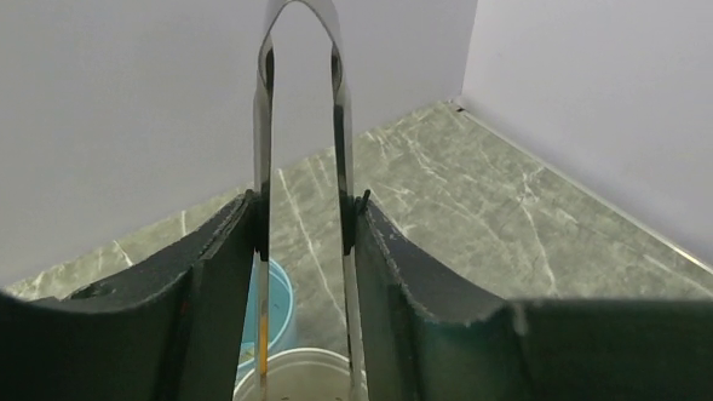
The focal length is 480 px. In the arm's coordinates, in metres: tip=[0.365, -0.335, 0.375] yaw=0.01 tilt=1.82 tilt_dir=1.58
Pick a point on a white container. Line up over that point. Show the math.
White container: pixel (308, 378)
Where the gripper would land: below the image
Offset right in the image ≈ -0.008 m
Offset up in the image ≈ 0.066 m
Image right, in the arm's axes = (cos(yaw), sin(yaw)) = (cos(0.01), sin(0.01)) = (1.000, 0.010)
Image up, in the arm's axes = (-sin(yaw), cos(yaw)) = (-0.010, 1.000)
Move = offset right × image right + offset up × image up = -0.008 × (1.000, 0.010) + 0.066 × (-0.010, 1.000) = (-0.009, 0.066) m
New position = tip + move = (0.365, -0.335) + (-0.009, 0.066) = (0.356, -0.269) m
Length of the move = √((-0.009)² + 0.066²) = 0.067 m
Lined up to begin with (within 0.02 m)? 0.067 ≥ 0.02, so no
